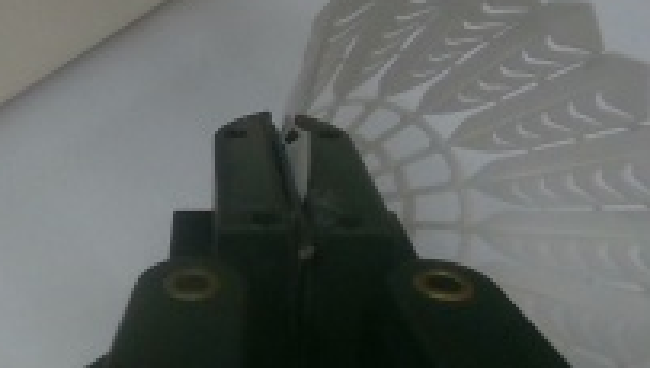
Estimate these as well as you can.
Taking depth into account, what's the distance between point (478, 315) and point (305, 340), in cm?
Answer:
2.1 cm
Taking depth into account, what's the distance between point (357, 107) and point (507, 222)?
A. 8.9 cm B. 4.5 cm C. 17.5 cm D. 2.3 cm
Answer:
B
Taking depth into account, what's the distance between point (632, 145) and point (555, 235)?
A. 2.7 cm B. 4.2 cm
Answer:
A
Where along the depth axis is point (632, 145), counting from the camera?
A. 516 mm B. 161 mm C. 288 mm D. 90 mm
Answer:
B
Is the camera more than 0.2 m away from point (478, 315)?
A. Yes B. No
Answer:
B
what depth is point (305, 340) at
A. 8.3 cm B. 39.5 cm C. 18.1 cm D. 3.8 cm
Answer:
A
